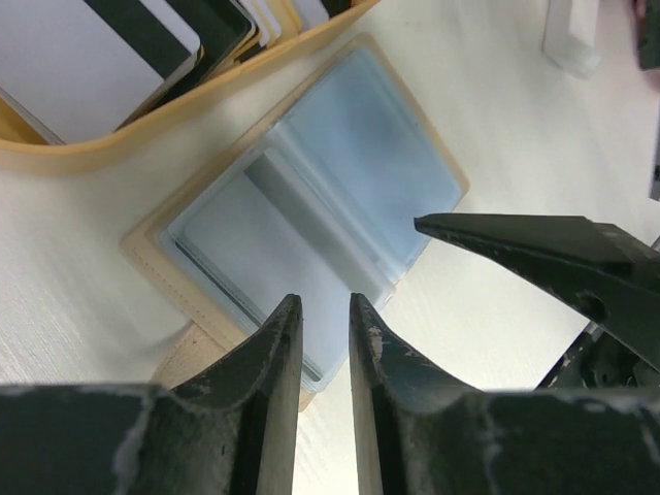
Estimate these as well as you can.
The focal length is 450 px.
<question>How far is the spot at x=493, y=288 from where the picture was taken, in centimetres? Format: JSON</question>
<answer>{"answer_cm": 26.9}</answer>
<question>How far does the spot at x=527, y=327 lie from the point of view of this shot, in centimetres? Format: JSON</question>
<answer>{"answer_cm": 28.4}</answer>
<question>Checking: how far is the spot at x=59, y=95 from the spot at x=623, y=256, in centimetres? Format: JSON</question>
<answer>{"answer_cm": 17.5}</answer>
